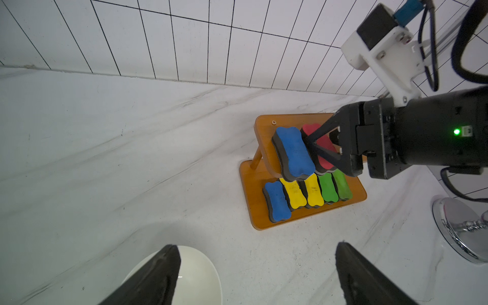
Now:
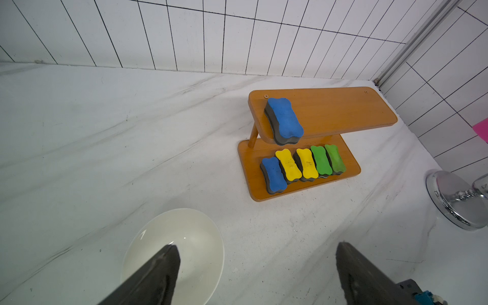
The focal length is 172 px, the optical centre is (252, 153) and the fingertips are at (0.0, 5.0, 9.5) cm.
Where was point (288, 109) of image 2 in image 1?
[298, 141]
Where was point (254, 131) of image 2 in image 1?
[258, 154]
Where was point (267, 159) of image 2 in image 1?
[271, 184]
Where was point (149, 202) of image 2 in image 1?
[141, 230]
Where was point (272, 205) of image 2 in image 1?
[274, 234]
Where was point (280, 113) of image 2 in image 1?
[289, 145]
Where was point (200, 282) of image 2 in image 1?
out of view
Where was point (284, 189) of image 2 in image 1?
[287, 218]
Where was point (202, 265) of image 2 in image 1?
out of view
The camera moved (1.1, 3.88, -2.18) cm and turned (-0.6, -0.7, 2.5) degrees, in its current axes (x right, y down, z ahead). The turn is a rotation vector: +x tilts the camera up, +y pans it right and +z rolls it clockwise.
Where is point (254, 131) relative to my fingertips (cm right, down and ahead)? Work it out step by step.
In image 1: (258, 154)
Lens distortion: small, but non-square pixels can throw off triangulation
Depth: about 34.7 cm
Right of the camera: about 0.4 cm
Down from the camera: about -4.1 cm
From the fingertips = (right, down, depth) - fingertips = (0.4, -4.1, 34.7) - (0.0, 5.0, 9.5) = (0.4, -9.1, 25.2) cm
If I closed now, would that point be between the fingertips? no
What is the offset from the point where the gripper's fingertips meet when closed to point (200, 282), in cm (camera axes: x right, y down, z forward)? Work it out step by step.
In image 1: out of view, so can't triangulate
Depth: about 24.4 cm
Right of the camera: about -7.5 cm
Down from the camera: about 17.3 cm
From the fingertips = (right, down, depth) - fingertips = (-7.5, 17.3, 24.4) - (0.0, 5.0, 9.5) = (-7.5, 12.3, 14.9) cm
If I closed now, would that point be between the fingertips? no
